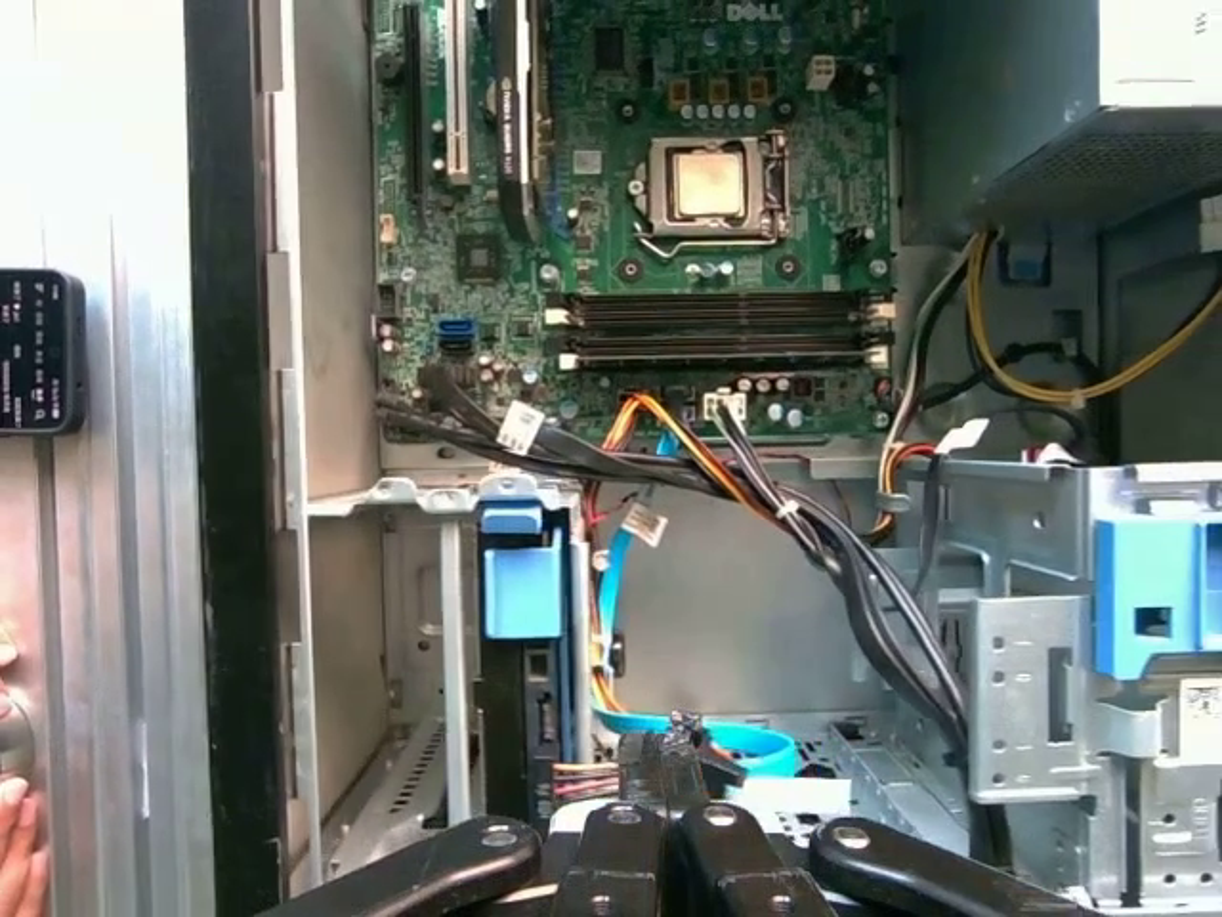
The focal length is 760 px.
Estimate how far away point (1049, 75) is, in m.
0.243
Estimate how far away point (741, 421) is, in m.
0.328
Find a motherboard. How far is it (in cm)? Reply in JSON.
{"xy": [634, 191], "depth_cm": 35.3}
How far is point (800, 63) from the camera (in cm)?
35.5
